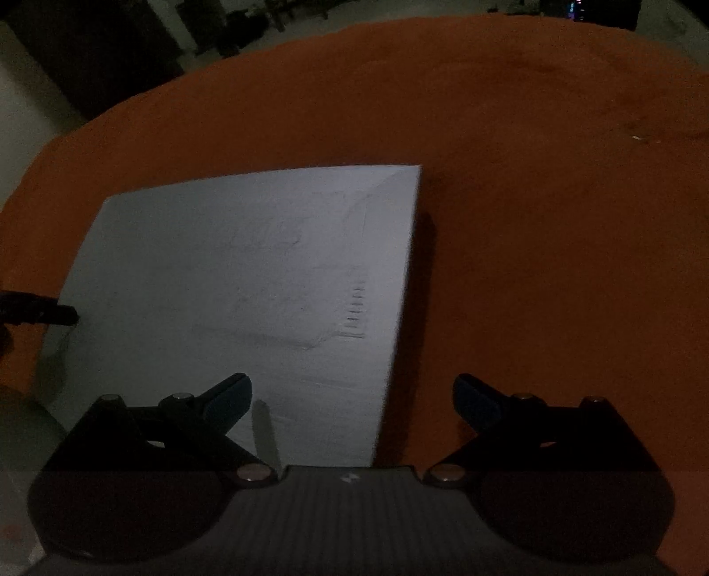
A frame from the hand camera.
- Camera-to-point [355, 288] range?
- 16.5 centimetres
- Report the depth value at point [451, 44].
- 29.8 centimetres
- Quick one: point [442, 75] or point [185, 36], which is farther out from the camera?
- point [185, 36]
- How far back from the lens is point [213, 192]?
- 22.5 centimetres
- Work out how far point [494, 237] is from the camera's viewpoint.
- 19.1 centimetres
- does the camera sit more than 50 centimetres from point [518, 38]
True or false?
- false
